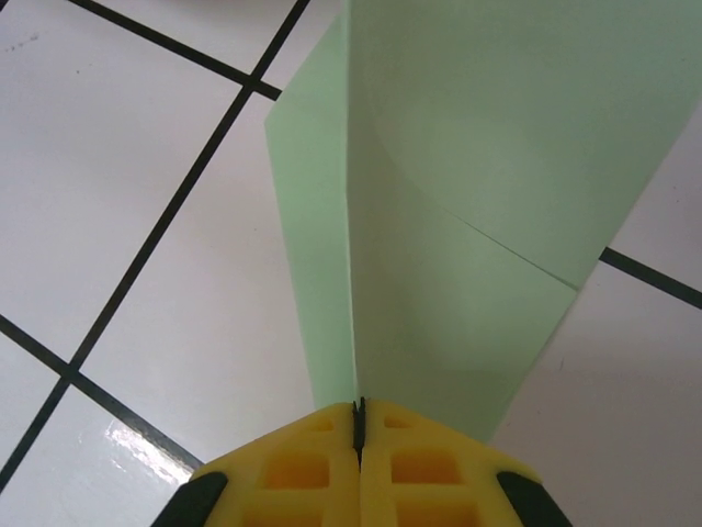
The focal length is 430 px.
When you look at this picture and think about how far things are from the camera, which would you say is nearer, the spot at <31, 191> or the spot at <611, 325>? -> spot at <611, 325>
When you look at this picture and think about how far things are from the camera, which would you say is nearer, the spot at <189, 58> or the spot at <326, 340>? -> spot at <326, 340>
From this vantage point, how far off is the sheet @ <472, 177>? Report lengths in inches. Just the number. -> 4.6
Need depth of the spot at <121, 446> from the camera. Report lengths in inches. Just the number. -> 4.6
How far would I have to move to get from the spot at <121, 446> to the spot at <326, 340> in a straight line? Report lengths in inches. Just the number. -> 2.5
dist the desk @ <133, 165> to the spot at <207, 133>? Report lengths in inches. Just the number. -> 1.0
